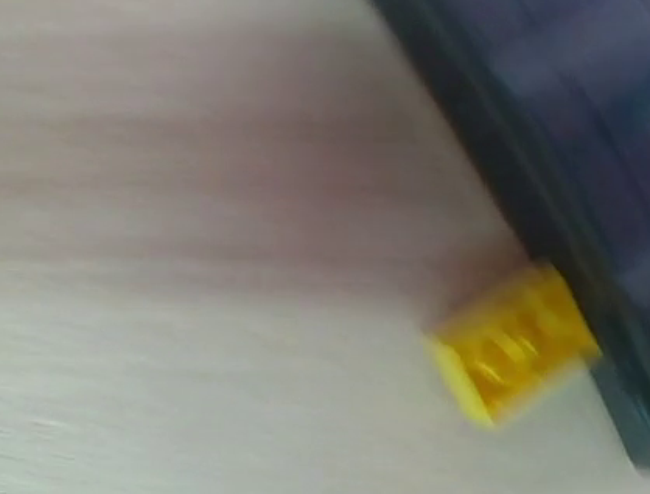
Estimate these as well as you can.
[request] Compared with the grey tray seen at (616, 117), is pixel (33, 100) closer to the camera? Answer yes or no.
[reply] No
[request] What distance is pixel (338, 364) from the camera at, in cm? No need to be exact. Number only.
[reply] 22
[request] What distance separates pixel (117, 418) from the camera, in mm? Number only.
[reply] 206
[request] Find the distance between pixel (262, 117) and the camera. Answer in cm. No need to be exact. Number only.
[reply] 23
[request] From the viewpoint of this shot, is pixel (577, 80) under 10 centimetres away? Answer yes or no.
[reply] No
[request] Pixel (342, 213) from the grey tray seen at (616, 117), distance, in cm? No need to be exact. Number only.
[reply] 10
